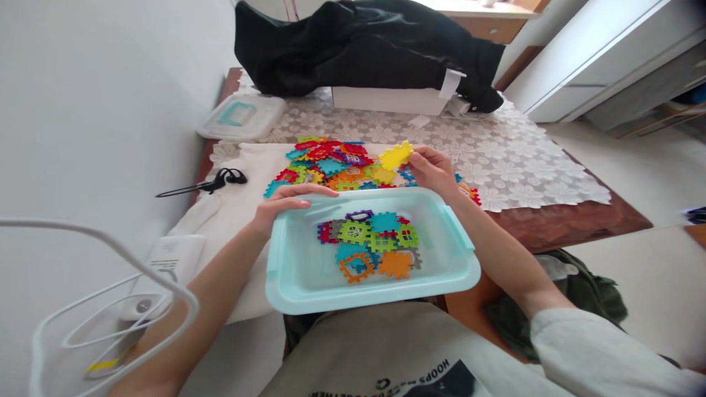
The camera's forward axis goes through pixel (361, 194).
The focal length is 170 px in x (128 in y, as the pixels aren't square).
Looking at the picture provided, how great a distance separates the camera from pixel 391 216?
1.079ft

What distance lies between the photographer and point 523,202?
0.419 m

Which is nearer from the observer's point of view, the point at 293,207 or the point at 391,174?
the point at 293,207

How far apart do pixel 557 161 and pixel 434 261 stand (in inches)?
22.68

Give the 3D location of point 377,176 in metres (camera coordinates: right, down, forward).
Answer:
(0.037, -0.057, 0.408)

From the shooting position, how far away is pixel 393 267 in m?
0.286

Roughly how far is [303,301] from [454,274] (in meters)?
0.177

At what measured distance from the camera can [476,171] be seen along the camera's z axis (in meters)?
0.460

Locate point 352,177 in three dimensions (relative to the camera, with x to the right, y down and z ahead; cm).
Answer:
(-2.1, -5.4, 38.9)

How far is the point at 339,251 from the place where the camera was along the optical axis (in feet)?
1.006

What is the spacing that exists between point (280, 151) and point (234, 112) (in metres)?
0.253

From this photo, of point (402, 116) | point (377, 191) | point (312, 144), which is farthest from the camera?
point (402, 116)

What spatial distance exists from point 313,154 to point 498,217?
1.499 feet

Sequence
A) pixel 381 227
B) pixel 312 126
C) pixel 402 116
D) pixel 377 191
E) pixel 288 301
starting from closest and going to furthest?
pixel 288 301, pixel 377 191, pixel 381 227, pixel 312 126, pixel 402 116

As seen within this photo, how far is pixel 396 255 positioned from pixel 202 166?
1.751ft

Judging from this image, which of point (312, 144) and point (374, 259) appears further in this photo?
point (312, 144)

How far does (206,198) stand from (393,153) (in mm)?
389

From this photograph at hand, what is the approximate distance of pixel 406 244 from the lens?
0.309m

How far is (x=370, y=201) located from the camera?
0.295 m

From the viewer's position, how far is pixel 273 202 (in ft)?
0.743

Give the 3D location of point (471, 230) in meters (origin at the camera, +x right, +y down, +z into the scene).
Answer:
(0.188, 0.079, 0.299)

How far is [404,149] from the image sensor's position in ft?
0.815

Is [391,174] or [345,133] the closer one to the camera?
[391,174]
